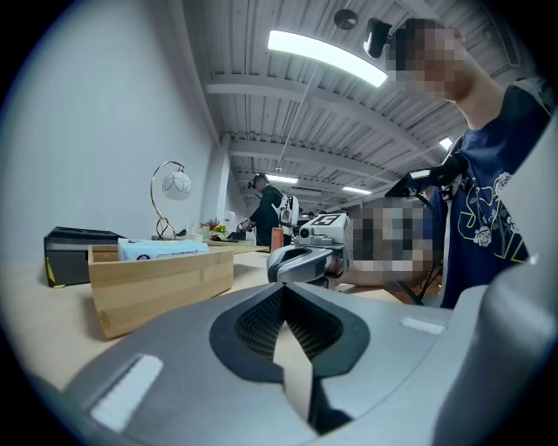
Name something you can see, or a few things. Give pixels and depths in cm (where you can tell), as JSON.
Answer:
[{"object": "strip light", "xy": [328, 58]}, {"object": "ribbed metal ceiling", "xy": [287, 121], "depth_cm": 222.8}]

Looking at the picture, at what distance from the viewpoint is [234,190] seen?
14.387 feet

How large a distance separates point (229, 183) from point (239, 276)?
13.721 feet

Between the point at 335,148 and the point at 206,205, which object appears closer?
the point at 206,205

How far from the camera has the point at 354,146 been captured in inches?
107.91

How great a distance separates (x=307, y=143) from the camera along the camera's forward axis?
2883mm

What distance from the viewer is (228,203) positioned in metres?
4.01

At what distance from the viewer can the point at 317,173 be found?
419.4 centimetres

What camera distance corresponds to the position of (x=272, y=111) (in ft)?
6.55

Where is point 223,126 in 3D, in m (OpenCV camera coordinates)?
(-1.205, -2.019, 2.327)

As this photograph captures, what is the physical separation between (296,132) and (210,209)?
2414 mm

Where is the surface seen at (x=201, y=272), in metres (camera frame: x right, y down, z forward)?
(-0.124, 0.082, 0.183)

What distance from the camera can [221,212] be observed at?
2700 millimetres

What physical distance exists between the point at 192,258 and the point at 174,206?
68.23 inches

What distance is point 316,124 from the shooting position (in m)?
2.23

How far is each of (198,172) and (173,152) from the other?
28.88 inches

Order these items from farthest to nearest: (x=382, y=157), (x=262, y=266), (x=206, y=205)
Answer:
(x=382, y=157) > (x=206, y=205) > (x=262, y=266)

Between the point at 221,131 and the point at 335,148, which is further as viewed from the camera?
the point at 335,148
